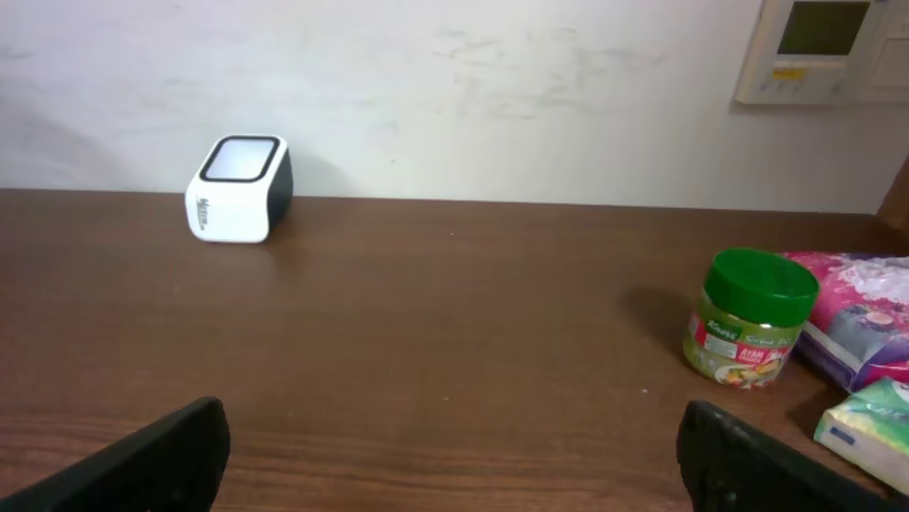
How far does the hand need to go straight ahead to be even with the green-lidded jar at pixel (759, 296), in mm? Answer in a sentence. Measured along the approach axis, the fingertips are short of the green-lidded jar at pixel (759, 296) by 187 mm.
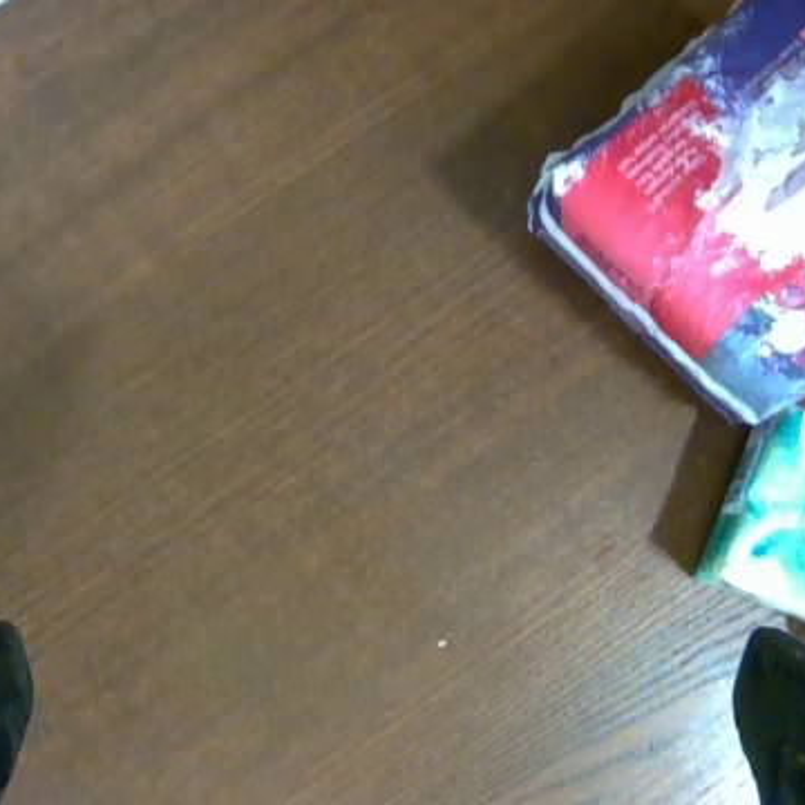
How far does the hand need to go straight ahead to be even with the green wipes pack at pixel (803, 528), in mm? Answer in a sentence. Measured along the approach axis, the fingertips are short of the green wipes pack at pixel (803, 528) by 149 mm.
